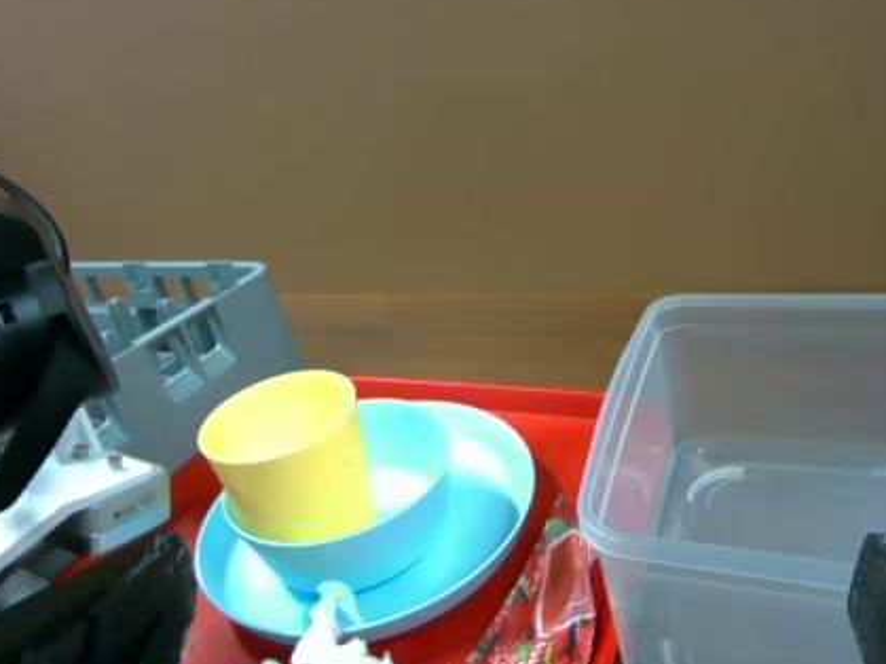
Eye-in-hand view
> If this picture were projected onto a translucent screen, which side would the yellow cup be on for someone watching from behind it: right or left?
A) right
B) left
A
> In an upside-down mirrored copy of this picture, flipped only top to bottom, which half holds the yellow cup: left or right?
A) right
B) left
B
